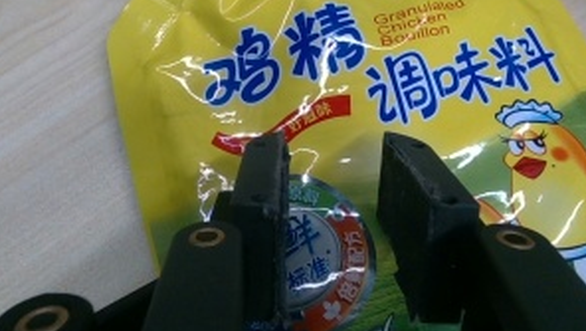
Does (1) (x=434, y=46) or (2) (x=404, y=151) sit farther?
(1) (x=434, y=46)

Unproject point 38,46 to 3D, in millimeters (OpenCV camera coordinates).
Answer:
(-80, -38, 134)

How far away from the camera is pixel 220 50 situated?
0.125 meters

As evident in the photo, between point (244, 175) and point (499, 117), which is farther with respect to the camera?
point (499, 117)

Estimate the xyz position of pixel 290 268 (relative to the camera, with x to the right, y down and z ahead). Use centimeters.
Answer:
(-0.1, 2.4, 10.2)

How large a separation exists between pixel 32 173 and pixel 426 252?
0.359 feet

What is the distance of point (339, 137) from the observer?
0.375 feet

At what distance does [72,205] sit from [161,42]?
0.052 metres

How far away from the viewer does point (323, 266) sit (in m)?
0.103

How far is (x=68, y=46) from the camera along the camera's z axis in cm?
13.5

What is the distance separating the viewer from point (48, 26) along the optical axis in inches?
5.35

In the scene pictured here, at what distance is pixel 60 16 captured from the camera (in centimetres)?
13.7

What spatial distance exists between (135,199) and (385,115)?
74 millimetres

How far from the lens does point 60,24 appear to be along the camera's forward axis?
13.6 centimetres

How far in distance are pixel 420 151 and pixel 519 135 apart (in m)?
0.048

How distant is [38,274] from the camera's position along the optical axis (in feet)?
0.380

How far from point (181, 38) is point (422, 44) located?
2.77 inches

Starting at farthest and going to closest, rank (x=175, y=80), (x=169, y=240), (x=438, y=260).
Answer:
(x=175, y=80), (x=169, y=240), (x=438, y=260)

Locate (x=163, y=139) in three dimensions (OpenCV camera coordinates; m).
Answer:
(-0.036, -0.007, 0.118)

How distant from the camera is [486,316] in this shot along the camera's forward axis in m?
0.066

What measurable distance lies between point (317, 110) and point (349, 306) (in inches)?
1.99

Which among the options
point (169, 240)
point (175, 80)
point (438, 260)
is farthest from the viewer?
point (175, 80)

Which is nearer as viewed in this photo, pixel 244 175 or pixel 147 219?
pixel 244 175
